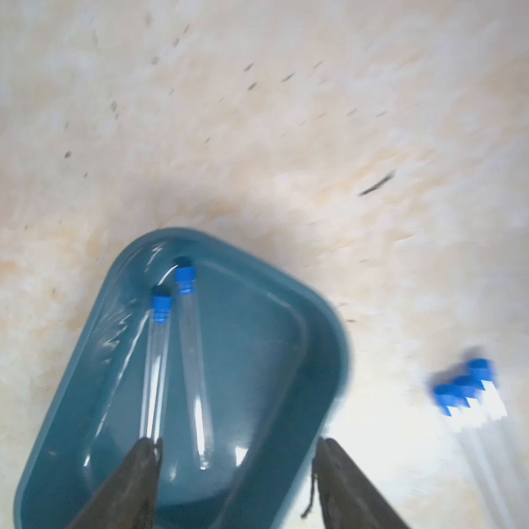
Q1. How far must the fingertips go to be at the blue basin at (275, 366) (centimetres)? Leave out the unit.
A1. 14.8

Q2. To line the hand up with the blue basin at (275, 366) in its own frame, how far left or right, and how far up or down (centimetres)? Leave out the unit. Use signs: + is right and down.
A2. [3.8, 7.7]

